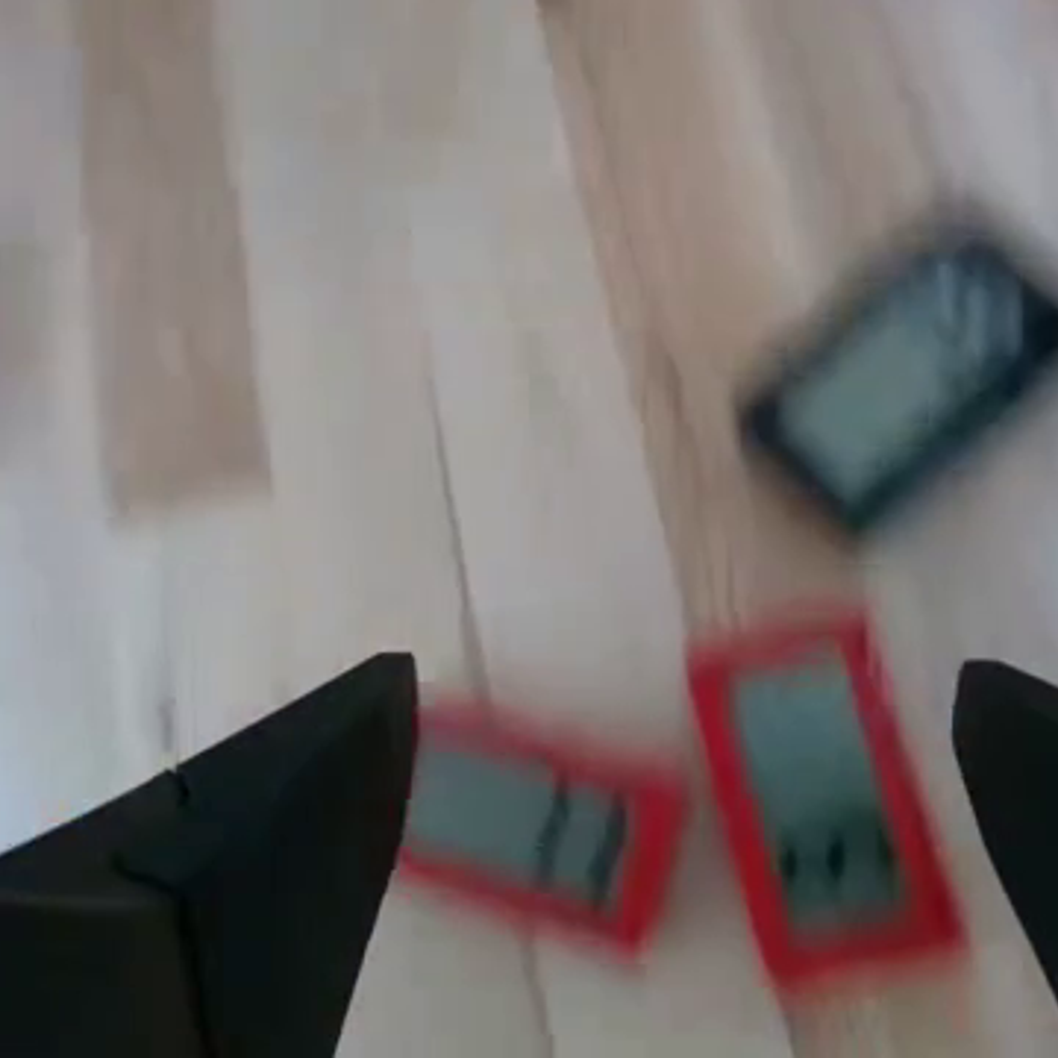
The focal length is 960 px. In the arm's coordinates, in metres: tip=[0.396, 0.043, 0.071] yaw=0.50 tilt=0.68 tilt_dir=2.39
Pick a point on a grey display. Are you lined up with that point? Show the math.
Grey display: at (797, 724)
Where the gripper would land if lowered straight down: (753, 738)
Error right in the picture ≈ 0.008 m
Error up in the picture ≈ 0.002 m
Picture right, in the arm's axes = (cos(yaw), sin(yaw)) = (cos(0.50), sin(0.50)) = (0.878, 0.479)
Picture up, in the arm's axes = (-sin(yaw), cos(yaw)) = (-0.479, 0.878)
Move = error right × picture right + error up × picture up = 0.008 × (0.878, 0.479) + 0.002 × (-0.479, 0.878) = (0.006, 0.006) m
Goal = tip + move = (0.396, 0.043) + (0.006, 0.006) = (0.402, 0.049) m
Distance to move = √(0.006² + 0.006²) = 0.008 m
Lined up (within 0.02 m)? 0.008 < 0.02, so yes
